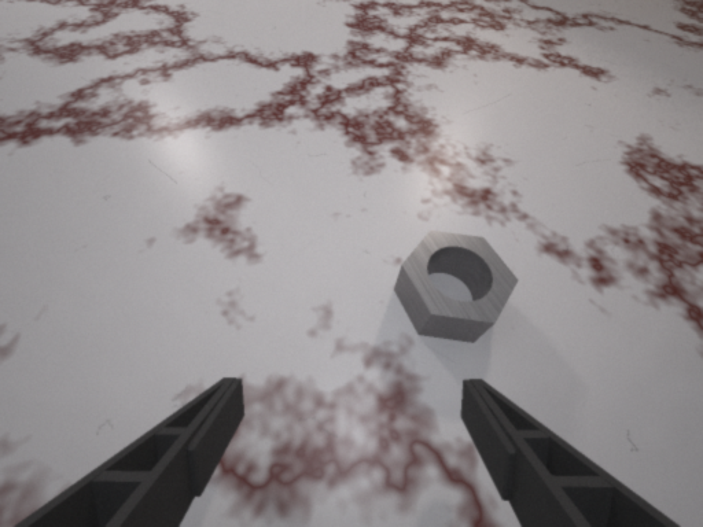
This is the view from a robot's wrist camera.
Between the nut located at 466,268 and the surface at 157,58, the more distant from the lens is the surface at 157,58.
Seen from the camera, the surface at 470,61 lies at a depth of 26.4 cm.
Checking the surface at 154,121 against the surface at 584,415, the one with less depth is the surface at 584,415.
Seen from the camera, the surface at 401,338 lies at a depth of 12.3 cm.
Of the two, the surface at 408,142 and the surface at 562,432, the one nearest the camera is the surface at 562,432.
